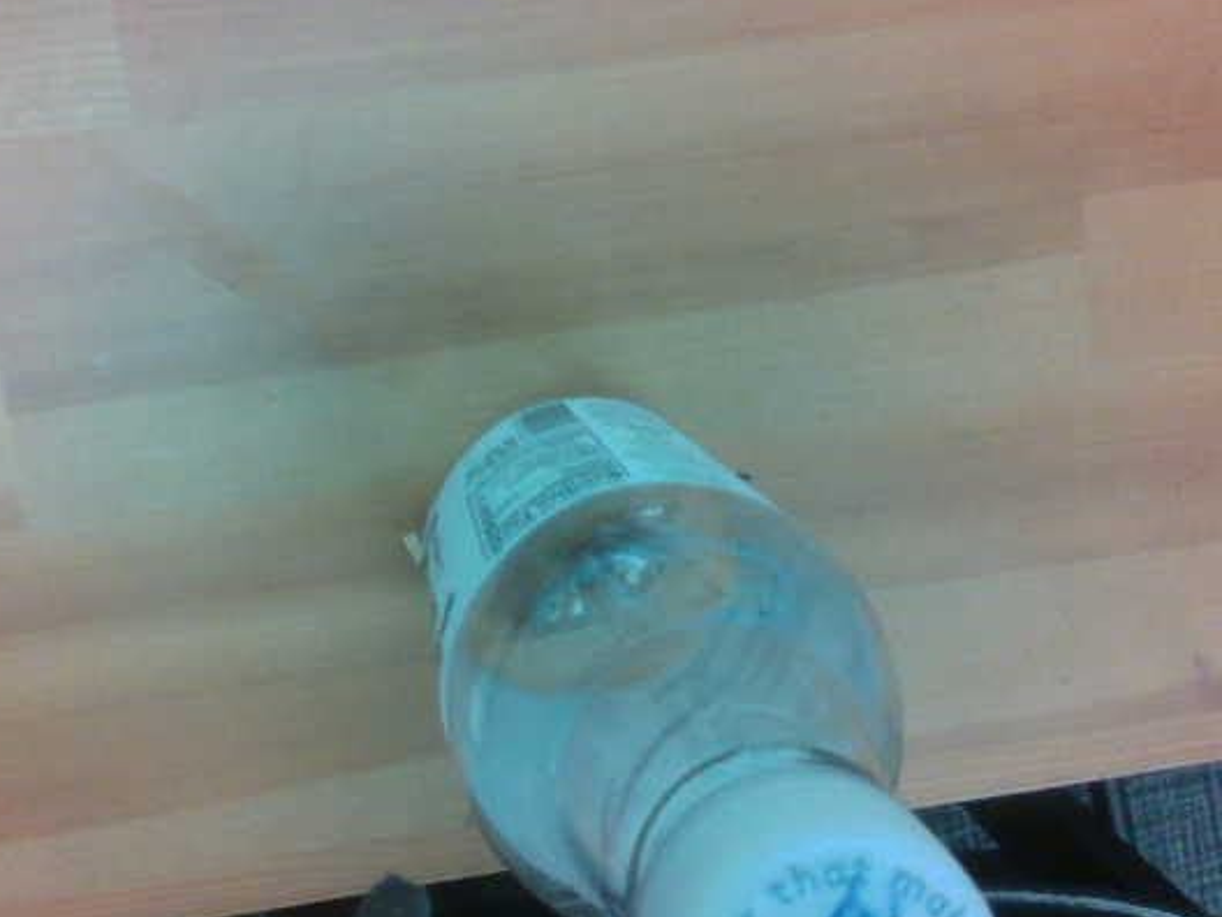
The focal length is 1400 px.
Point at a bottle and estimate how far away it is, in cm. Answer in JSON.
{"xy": [674, 709], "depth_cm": 16.5}
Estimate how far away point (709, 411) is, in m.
0.320
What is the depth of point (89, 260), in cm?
30.4
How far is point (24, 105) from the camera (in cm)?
29.8
